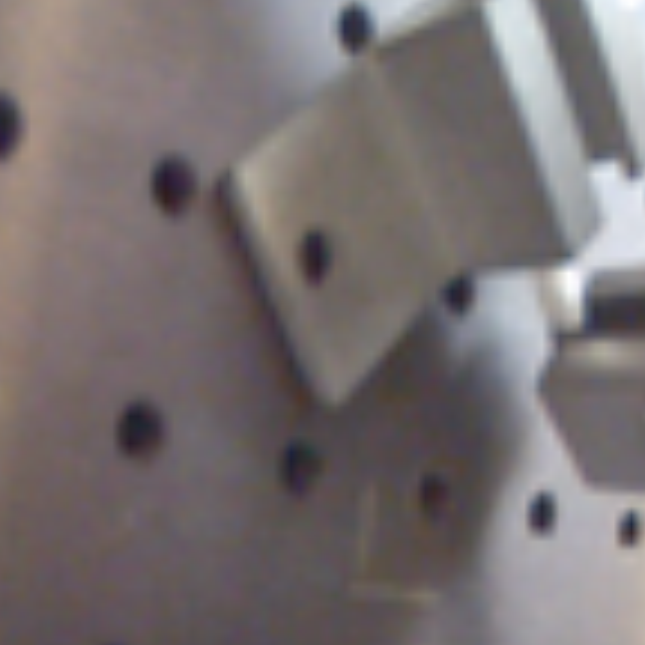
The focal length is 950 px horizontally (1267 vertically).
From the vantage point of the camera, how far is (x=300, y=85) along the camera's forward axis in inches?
5.21

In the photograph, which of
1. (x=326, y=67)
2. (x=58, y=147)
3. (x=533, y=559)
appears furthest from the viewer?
(x=533, y=559)

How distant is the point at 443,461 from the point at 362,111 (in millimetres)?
43

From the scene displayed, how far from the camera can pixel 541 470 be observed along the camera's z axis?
0.16 meters

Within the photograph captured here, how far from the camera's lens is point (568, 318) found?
0.14 m

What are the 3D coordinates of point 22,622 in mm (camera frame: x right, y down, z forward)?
(-37, 28, 111)

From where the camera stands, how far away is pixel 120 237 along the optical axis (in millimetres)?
118

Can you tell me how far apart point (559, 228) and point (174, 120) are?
0.05m

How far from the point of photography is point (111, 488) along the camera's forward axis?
11.7 centimetres

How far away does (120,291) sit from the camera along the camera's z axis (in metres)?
0.12

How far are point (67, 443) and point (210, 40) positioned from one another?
4.4 cm

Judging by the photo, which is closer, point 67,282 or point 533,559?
point 67,282

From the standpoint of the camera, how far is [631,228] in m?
0.17

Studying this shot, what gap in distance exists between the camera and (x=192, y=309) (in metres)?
0.12

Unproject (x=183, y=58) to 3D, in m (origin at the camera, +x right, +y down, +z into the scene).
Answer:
(-0.019, -0.026, 0.123)

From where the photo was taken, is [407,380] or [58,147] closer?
[58,147]

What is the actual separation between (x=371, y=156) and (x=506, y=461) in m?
0.05

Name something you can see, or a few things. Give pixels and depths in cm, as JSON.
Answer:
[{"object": "wide bent grey clip", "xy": [434, 174], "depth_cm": 13.6}]
